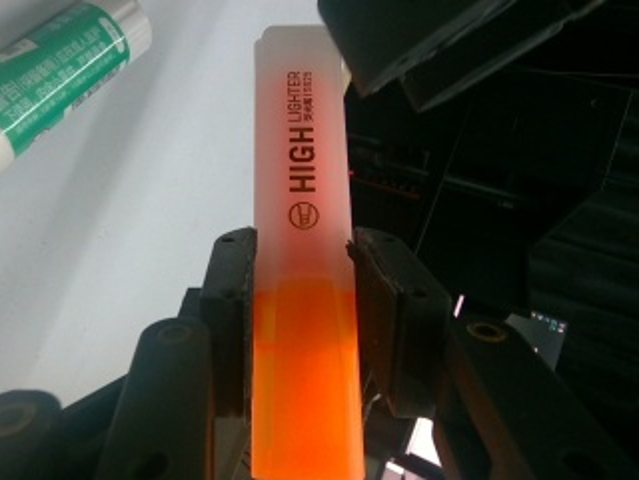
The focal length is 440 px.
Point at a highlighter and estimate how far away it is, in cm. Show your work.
Position in the image: (304, 301)
Opposite edges: (255, 255), (345, 251)
Apparent span = sqrt((345 - 255)**2 + (255 - 251)**2) = 90 px
Physical span ~ 1.8 cm
Depth = focal length * physical span / apparent span = 440 * 1.8 / 90 = 8.8 cm
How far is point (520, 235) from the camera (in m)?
1.80
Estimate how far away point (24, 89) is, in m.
0.13
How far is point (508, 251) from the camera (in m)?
1.77
